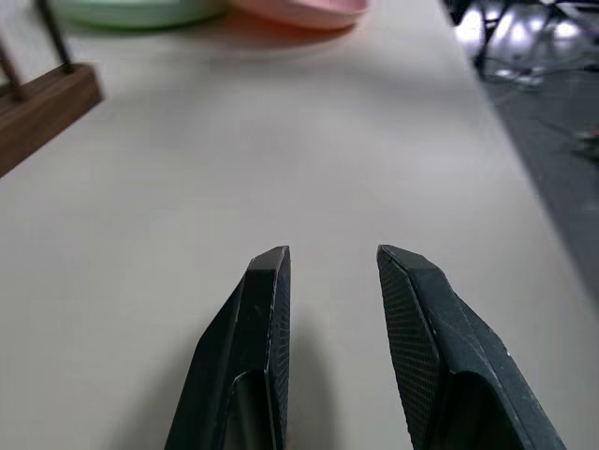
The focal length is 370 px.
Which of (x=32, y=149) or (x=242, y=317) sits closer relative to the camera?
(x=242, y=317)

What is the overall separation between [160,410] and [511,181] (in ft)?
0.61

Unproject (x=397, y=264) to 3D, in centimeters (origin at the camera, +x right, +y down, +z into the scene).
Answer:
(2.2, 0.8, 8.2)

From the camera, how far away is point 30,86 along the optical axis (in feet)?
0.65

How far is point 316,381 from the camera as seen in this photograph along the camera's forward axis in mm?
107

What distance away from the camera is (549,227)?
0.17 metres

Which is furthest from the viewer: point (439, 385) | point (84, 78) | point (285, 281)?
point (84, 78)

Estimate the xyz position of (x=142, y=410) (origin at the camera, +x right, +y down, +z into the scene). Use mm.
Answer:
(-44, 51, 102)

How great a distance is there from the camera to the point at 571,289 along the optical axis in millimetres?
141

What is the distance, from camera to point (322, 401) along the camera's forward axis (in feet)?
0.34

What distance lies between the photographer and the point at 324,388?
106 millimetres

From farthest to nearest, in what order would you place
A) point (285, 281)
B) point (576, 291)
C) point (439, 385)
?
point (576, 291) > point (285, 281) > point (439, 385)

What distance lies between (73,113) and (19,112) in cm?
3.0

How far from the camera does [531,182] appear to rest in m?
0.19

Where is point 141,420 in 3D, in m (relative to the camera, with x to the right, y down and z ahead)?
(-0.043, 0.053, 0.100)

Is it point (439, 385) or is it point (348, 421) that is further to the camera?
point (348, 421)

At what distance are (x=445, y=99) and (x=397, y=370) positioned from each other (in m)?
0.22

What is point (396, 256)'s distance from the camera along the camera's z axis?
3.36 inches

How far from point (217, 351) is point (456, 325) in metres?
0.04

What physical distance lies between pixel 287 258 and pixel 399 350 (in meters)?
0.03

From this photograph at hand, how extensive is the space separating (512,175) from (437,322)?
0.529 ft

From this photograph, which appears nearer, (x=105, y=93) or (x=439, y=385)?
(x=439, y=385)

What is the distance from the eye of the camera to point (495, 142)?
0.21m
